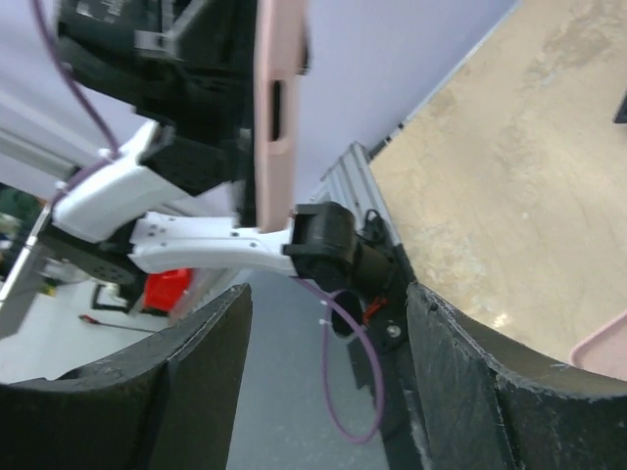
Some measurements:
Input: Which object, the spot at (586, 54) or the spot at (112, 180), has more distance to the camera?
Output: From the camera's viewpoint, the farther of the spot at (586, 54) and the spot at (112, 180) is the spot at (586, 54).
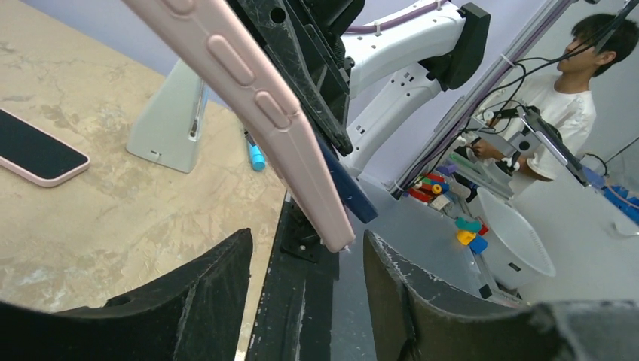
Input: Which object, the spot at (25, 101) or the spot at (367, 42), has more distance to the camera?
Output: From the camera's viewpoint, the farther of the spot at (25, 101) and the spot at (367, 42) is the spot at (25, 101).
